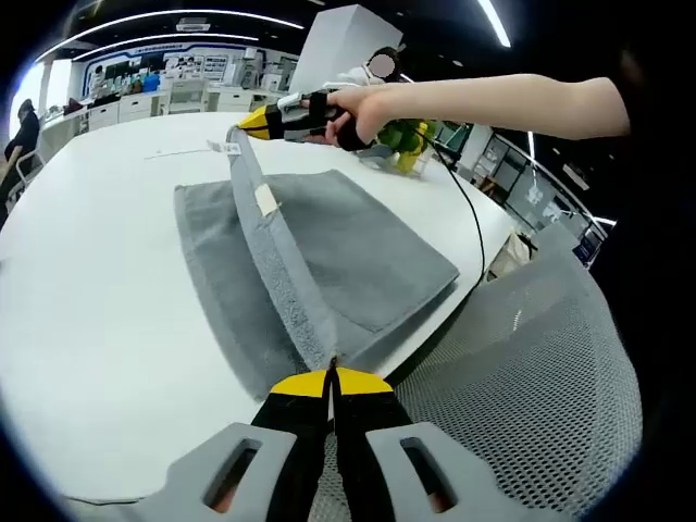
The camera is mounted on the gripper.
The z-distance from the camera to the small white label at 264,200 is 162 mm.
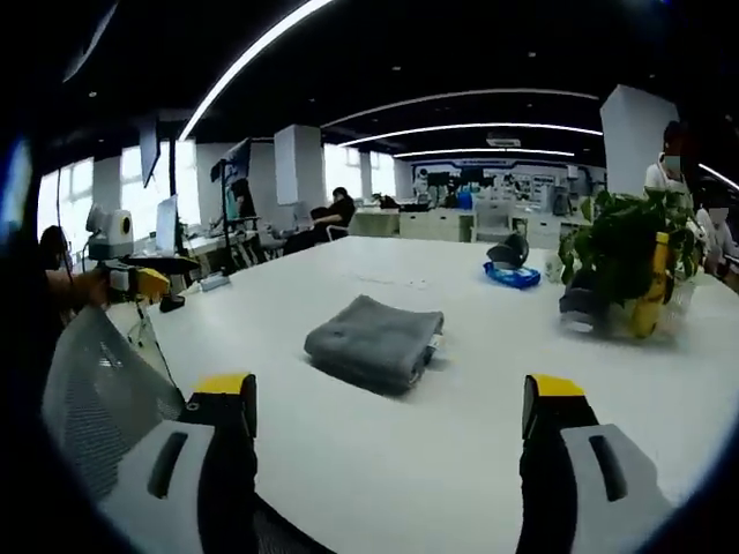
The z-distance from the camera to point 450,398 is 270 mm.
